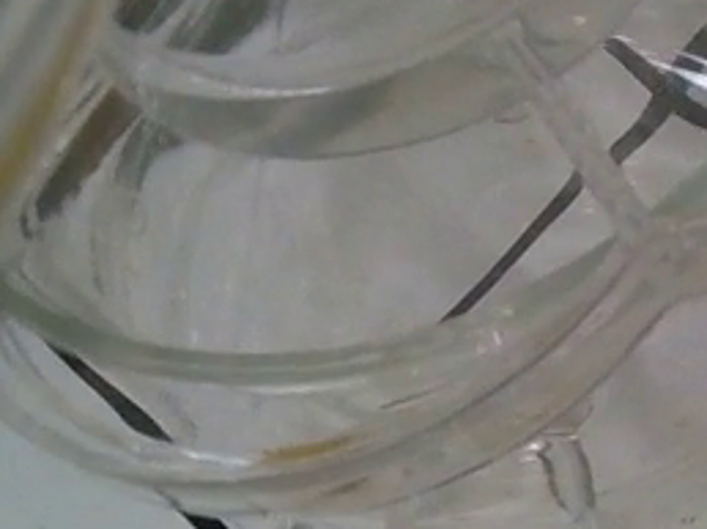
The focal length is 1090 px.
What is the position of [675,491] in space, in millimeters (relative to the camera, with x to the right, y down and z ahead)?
(45, 32, 145)

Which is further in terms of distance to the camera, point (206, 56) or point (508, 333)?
point (206, 56)

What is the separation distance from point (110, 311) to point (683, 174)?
0.096 m

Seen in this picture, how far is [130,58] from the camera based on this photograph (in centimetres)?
21.0

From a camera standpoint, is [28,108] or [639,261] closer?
[639,261]

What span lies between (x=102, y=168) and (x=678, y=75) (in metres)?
0.100

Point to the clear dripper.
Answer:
(587, 354)

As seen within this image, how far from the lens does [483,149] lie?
0.584 ft

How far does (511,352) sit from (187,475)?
0.176 ft

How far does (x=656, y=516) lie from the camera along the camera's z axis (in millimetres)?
145

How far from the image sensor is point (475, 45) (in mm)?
186

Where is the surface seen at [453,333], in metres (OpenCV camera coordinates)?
(0.015, 0.011, 0.166)

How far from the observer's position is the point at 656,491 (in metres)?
0.146

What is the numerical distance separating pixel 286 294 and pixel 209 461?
2.9 centimetres

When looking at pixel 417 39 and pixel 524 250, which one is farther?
pixel 417 39

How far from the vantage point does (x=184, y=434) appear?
176mm

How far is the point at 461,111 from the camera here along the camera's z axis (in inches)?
7.17

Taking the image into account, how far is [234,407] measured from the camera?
174 mm
